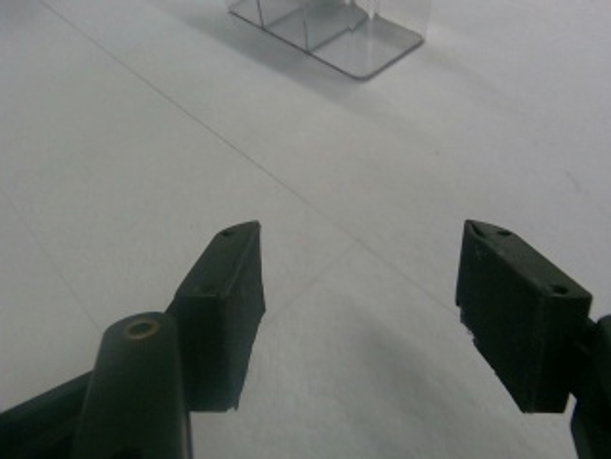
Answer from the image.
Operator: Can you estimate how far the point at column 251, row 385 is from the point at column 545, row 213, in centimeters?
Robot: Around 13.3 centimeters.
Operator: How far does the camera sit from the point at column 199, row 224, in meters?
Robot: Depth: 0.177 meters.
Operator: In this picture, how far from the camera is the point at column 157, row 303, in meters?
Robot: Its depth is about 0.158 meters.
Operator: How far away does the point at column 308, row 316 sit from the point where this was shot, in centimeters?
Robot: Approximately 14.9 centimeters.
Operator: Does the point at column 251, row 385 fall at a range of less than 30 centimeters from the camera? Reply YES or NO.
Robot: YES
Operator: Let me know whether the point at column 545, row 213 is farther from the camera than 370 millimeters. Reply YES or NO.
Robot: NO
